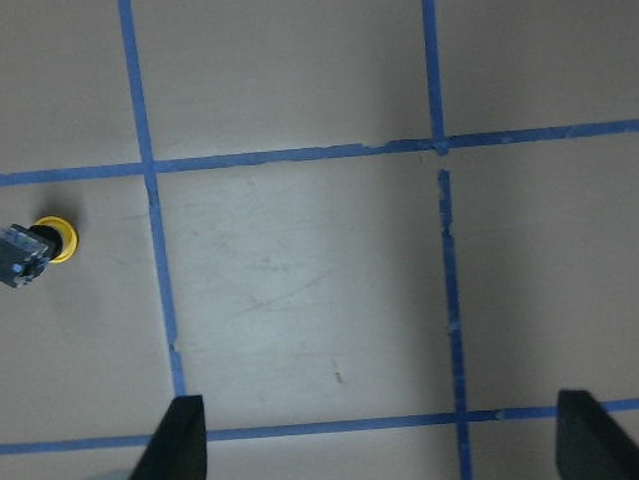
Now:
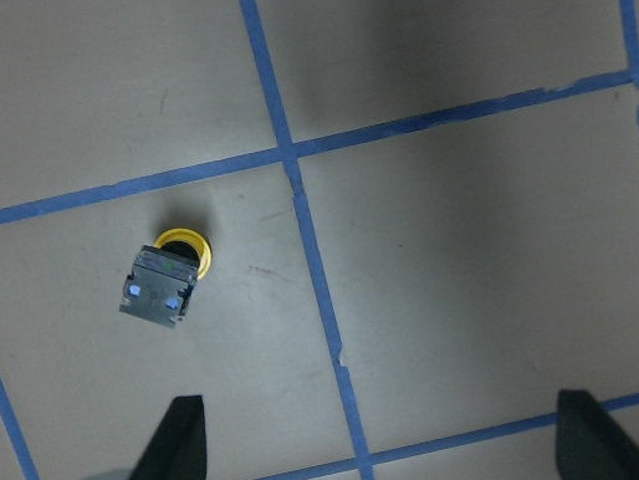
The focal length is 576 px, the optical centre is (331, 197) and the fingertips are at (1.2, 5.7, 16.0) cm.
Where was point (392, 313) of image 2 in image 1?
[221, 313]
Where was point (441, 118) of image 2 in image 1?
[276, 157]
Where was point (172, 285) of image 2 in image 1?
[19, 255]
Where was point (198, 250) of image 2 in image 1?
[64, 236]
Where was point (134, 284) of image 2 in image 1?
out of view
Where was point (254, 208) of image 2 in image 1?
[116, 209]
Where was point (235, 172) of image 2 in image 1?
[105, 177]
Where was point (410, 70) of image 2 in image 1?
[254, 115]
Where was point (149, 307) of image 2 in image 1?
out of view
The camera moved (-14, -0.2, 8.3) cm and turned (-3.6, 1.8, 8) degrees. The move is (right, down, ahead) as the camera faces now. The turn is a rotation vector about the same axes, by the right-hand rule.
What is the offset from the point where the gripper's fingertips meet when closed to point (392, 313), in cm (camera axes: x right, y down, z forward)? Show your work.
Match in image 1: (221, 313)
Lens distortion: small
Corrected for the turn = (221, 313) rotated by (3.6, -1.8, -8) degrees = (218, 292)
Disparity in x = 218 - 392 = -174 px
Pixels from centre = 218 - 331 = -113 px
Depth = (focal length · move right - pixels from centre · move ahead) / disparity = (576 · (-14) - (-113) · 8.3) / (-174) = (-8064 - (-937.9)) / (-174) = -7126.1 / (-174) = 41.0 cm
Right of the camera = (x - centre x) · depth / focal length = (392 - 331) · 41.0 / 576 = 4.3 cm
Down from the camera = (y - centre y) · depth / focal length = (313 - 197) · 41.0 / 576 = 8.3 cm
From the fingertips = (right, down, depth) - fingertips = (4.3, 8.3, 41.0) - (1.2, 5.7, 16.0) = (3.1, 2.6, 25.0) cm
If I closed now, would that point be between the fingertips? no
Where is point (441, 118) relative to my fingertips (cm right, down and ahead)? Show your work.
Match in image 1: (276, 157)
Lens distortion: small
Corrected for the turn = (276, 157) rotated by (3.6, -1.8, -8) degrees = (250, 130)
Disparity in x = 250 - 441 = -191 px
Pixels from centre = 250 - 331 = -81 px
Depth = (focal length · move right - pixels from centre · move ahead) / disparity = (576 · (-14) - (-81) · 8.3) / (-191) = (-8064 - (-672.3)) / (-191) = -7391.7 / (-191) = 38.7 cm
Right of the camera = (x - centre x) · depth / focal length = (441 - 331) · 38.7 / 576 = 7.4 cm
Down from the camera = (y - centre y) · depth / focal length = (118 - 197) · 38.7 / 576 = -5.3 cm
From the fingertips = (right, down, depth) - fingertips = (7.4, -5.3, 38.7) - (1.2, 5.7, 16.0) = (6.2, -11.0, 22.7) cm
If I closed now, would that point be between the fingertips? no
